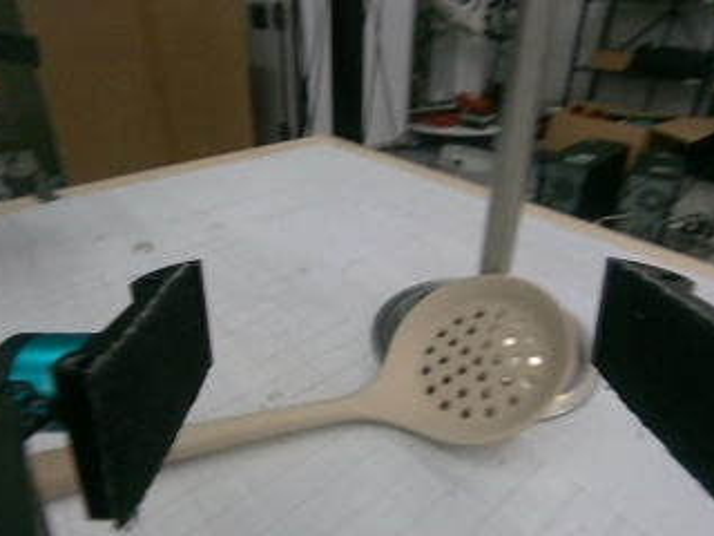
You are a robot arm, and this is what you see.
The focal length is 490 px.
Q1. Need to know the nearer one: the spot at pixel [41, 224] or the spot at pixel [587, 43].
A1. spot at pixel [41, 224]

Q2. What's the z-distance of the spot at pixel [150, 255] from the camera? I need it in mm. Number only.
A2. 426

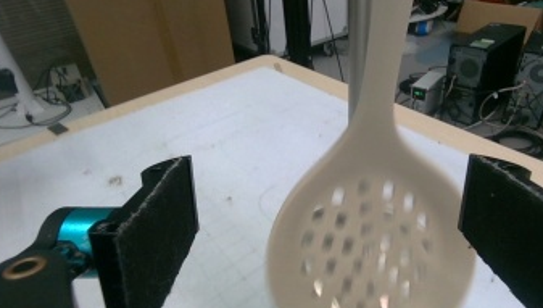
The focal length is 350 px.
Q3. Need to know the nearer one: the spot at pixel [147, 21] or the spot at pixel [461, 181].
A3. spot at pixel [461, 181]

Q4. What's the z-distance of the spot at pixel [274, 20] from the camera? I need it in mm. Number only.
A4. 1623

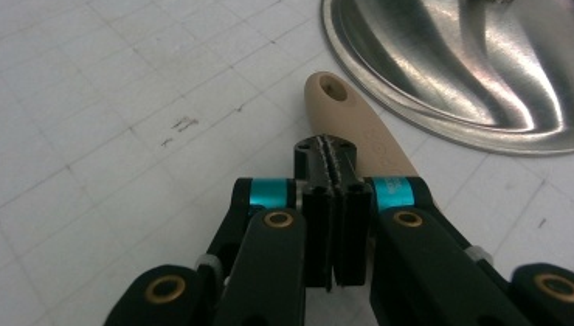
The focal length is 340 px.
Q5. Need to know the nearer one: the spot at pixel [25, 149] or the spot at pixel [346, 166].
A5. spot at pixel [346, 166]

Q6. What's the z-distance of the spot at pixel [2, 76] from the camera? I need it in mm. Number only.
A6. 130

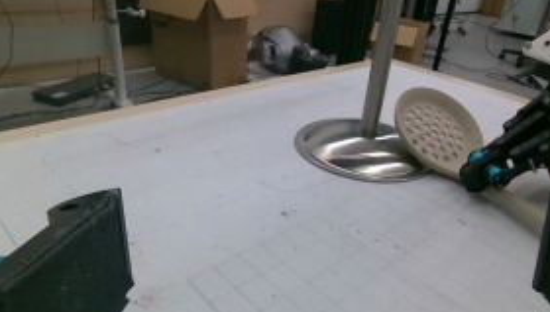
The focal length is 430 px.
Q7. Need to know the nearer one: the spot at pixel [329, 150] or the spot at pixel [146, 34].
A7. spot at pixel [329, 150]

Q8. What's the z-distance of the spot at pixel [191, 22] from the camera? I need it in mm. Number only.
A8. 2350

